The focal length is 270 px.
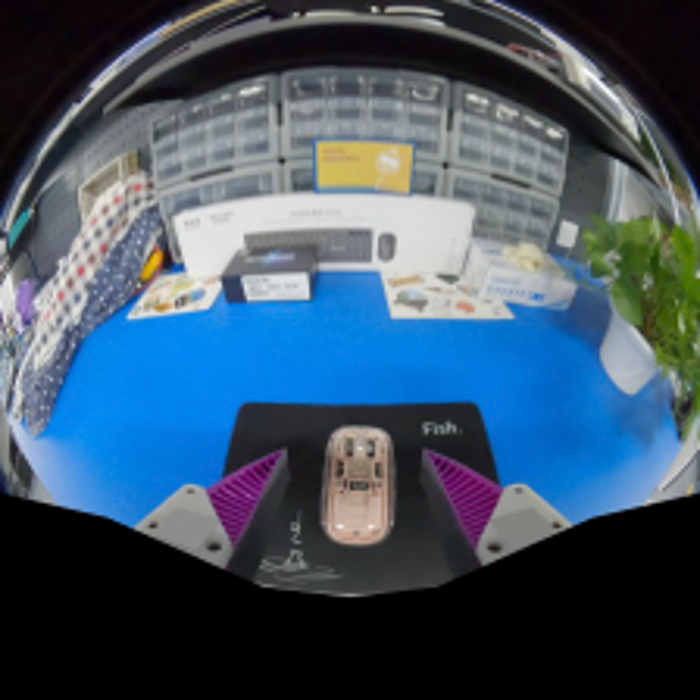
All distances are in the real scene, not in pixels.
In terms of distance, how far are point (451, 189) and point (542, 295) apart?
258 millimetres

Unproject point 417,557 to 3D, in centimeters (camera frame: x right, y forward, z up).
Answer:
(5.4, 16.7, -16.9)

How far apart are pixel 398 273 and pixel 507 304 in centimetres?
20.7

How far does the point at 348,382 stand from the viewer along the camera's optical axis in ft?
0.997

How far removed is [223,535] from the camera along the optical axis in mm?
69

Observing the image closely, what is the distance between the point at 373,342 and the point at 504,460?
215 millimetres

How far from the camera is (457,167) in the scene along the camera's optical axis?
38.5cm

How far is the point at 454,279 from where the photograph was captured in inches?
18.54

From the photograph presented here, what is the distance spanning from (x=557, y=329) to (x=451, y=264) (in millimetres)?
234

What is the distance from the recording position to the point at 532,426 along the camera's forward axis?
25.3 cm

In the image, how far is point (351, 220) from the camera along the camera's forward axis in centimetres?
41.1

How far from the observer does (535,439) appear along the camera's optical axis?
9.50 inches

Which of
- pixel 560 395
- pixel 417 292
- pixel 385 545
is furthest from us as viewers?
pixel 417 292

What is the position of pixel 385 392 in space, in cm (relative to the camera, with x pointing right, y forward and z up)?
(3.8, 29.5, -4.7)

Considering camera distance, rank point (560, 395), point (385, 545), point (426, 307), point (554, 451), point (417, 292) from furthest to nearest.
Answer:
point (417, 292)
point (426, 307)
point (560, 395)
point (554, 451)
point (385, 545)

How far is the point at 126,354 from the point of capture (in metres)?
0.332

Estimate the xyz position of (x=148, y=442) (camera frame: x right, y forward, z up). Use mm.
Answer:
(-232, 234, -107)

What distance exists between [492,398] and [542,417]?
7.4cm

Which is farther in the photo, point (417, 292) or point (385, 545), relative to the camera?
point (417, 292)

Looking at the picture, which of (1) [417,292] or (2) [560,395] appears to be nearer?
(2) [560,395]

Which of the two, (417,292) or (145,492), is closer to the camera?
(145,492)

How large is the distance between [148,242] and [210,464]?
0.497m

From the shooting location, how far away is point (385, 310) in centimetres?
40.0
